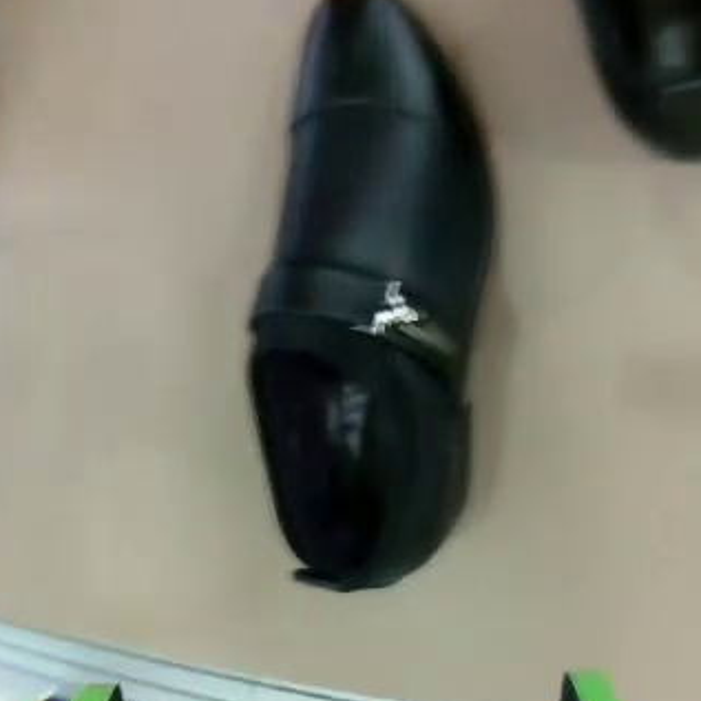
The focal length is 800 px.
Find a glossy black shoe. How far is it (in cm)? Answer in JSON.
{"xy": [372, 284], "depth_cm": 30.8}
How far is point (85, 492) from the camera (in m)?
0.529
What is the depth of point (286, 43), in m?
0.372
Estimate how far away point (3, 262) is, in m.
0.508
